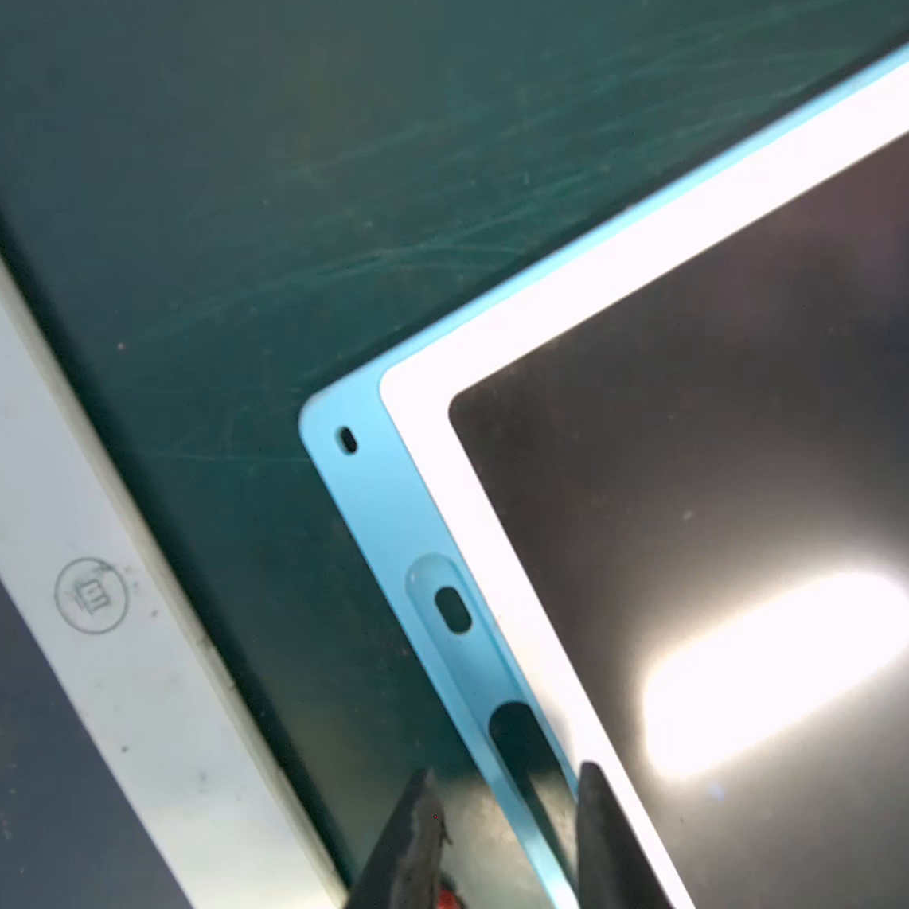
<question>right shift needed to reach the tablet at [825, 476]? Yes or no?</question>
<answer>yes</answer>
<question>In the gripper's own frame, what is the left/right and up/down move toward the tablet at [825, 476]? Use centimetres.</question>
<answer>right 5.8 cm, up 4.4 cm</answer>
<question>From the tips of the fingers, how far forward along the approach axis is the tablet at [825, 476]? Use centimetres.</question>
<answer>2.4 cm</answer>
